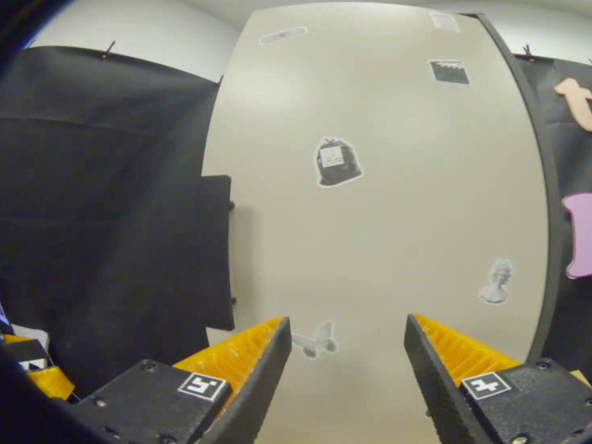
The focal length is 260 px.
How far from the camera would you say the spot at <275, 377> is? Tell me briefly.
Estimated at 11.0 cm.
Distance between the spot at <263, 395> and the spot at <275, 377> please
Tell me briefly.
About 2.2 cm.
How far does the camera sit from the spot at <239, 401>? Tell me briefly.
Depth: 6.9 cm.
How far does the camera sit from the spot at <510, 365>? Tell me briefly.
Somewhere near 6.0 cm.
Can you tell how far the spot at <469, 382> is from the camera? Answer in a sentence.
I'd say 5.6 cm.
